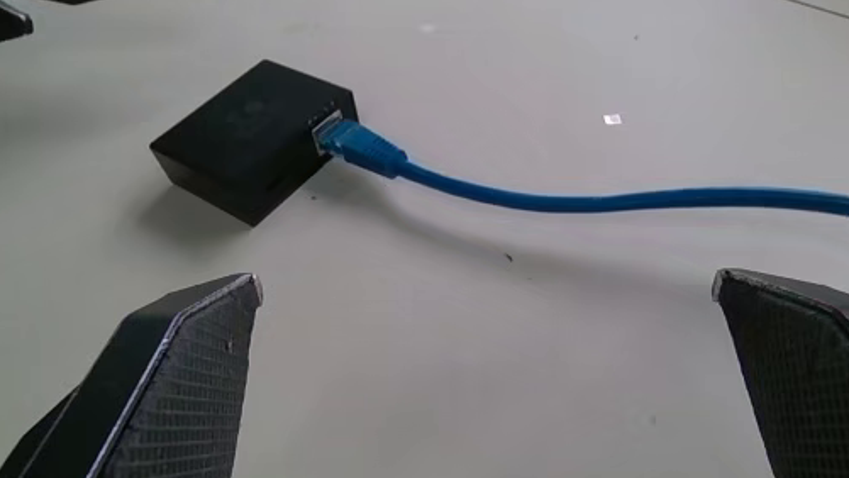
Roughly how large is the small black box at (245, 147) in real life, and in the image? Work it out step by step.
Physical size ≈ 5.7 cm
Endpoints: (194, 193), (320, 80)
Size in pixels = √((320 − 194)² + (193 − 80)²) = 169 px
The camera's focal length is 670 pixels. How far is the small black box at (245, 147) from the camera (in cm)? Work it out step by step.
Distance = focal length × physical size ÷ size in pixels = 670 × 5.7 ÷ 169 = 22.6 cm
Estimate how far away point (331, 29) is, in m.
0.288
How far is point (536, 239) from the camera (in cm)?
19.0
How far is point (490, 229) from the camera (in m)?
0.196
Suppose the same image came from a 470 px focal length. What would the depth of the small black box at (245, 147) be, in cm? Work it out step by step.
Distance = focal length × physical size ÷ size in pixels = 470 × 5.7 ÷ 169 = 15.9 cm
